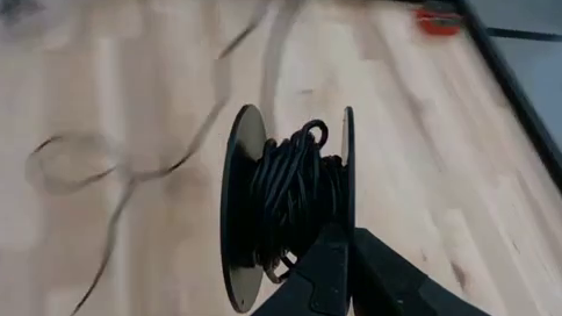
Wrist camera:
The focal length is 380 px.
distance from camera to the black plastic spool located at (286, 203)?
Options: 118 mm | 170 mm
118 mm
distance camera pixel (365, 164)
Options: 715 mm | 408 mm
408 mm
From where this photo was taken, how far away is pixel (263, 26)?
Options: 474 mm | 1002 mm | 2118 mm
474 mm
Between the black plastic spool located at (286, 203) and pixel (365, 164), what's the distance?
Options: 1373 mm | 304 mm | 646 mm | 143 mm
304 mm
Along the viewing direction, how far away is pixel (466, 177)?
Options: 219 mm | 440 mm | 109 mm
440 mm
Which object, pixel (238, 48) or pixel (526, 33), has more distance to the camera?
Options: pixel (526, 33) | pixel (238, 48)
pixel (526, 33)
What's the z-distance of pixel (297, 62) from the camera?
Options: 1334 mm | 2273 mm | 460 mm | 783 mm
460 mm
